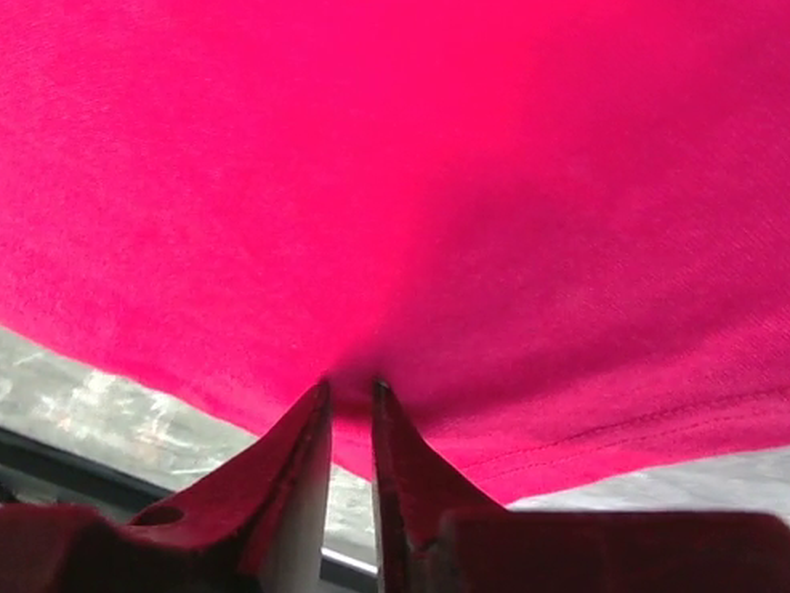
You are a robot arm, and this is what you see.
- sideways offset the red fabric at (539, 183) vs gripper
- right 3.0 centimeters
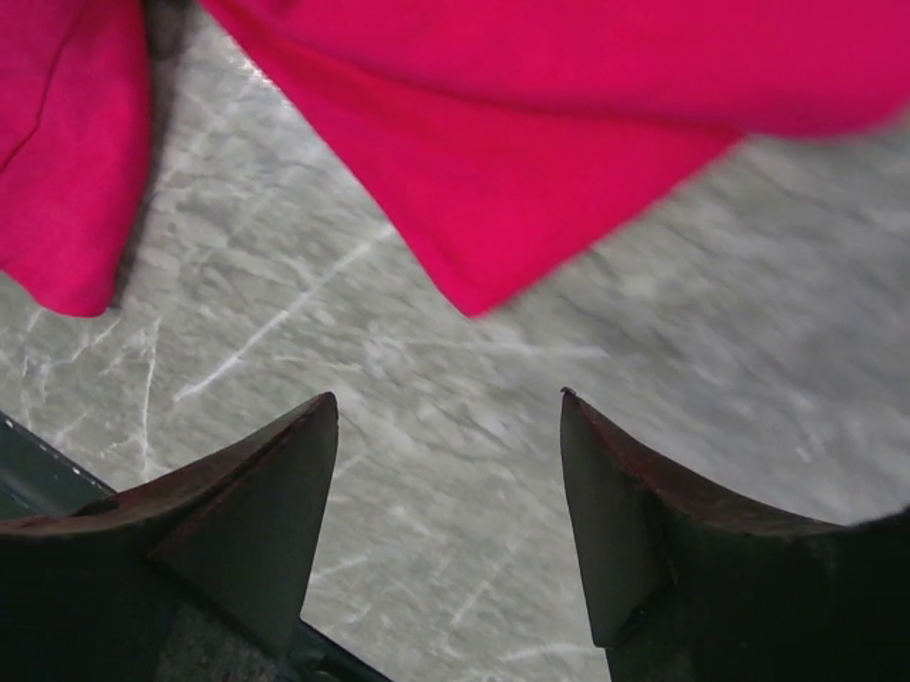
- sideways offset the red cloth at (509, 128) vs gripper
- right 1.9 centimeters
